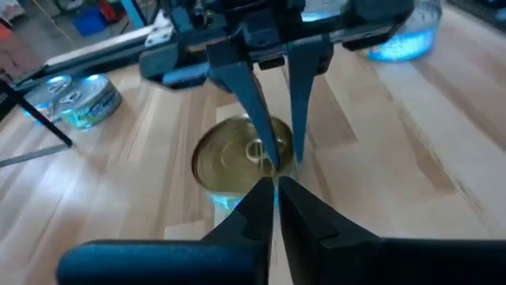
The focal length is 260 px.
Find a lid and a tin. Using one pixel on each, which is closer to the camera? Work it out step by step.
Lid: pixel (231, 162), depth: about 19.9 cm
Tin: pixel (90, 103), depth: about 34.7 cm
Depths: 19.9 < 34.7
Closer: lid
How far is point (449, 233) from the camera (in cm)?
15.7
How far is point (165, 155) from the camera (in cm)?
27.7
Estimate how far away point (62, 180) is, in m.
0.295
